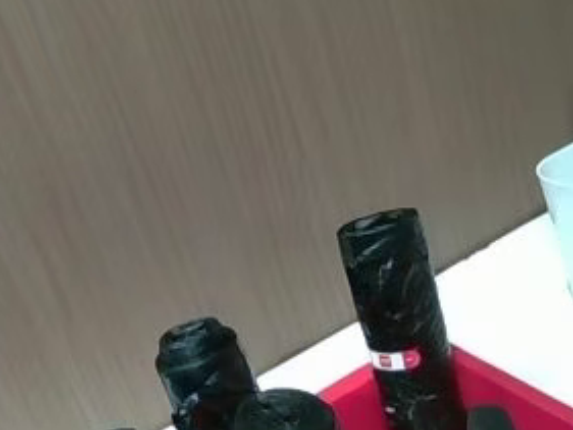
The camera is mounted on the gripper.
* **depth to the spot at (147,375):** 60.2 cm.
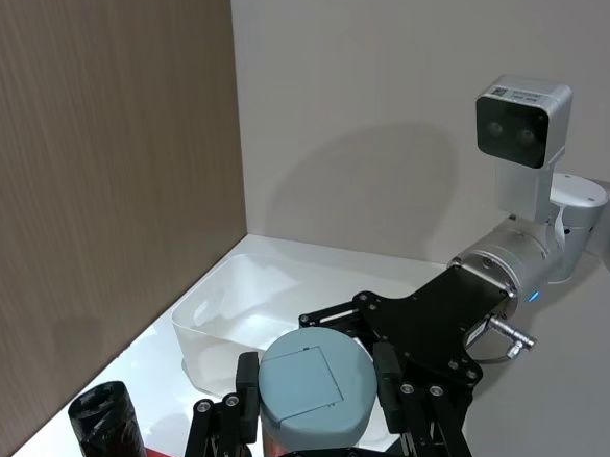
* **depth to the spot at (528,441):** 99.1 cm.
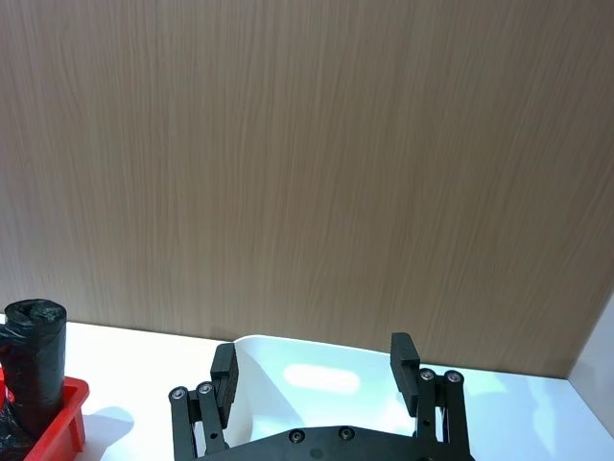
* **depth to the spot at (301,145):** 42.3 cm.
